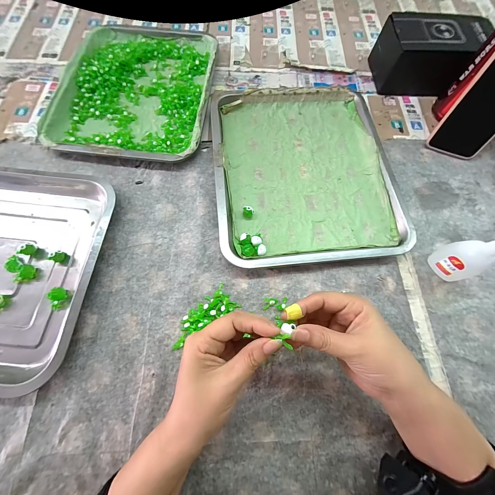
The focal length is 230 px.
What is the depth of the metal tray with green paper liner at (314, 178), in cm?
35.3
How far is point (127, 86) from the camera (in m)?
0.393
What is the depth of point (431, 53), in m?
0.373
